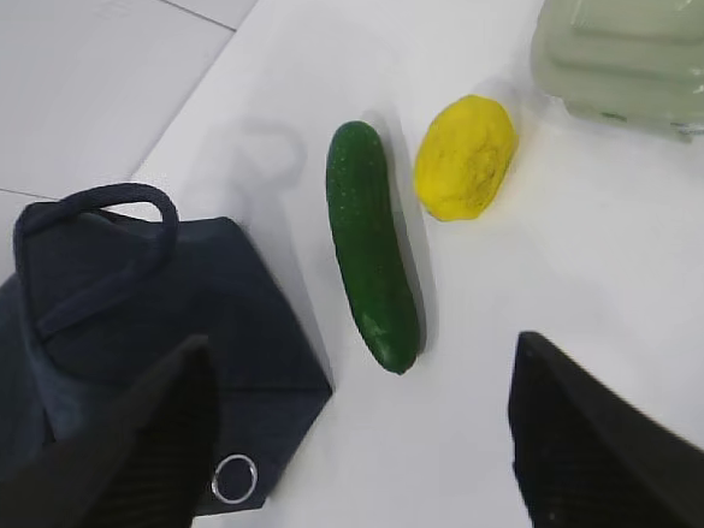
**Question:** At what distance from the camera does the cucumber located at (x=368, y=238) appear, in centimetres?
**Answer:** Along the camera's viewing axis, the cucumber located at (x=368, y=238) is 35.9 centimetres out.

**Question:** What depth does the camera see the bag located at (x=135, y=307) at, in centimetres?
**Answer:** The range from the camera to the bag located at (x=135, y=307) is 36.1 centimetres.

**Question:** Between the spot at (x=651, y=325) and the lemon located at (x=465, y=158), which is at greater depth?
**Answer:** Seen from the camera, of the spot at (x=651, y=325) and the lemon located at (x=465, y=158) the further one is the lemon located at (x=465, y=158).

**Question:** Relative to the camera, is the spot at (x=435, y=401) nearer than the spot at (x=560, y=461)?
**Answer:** nope

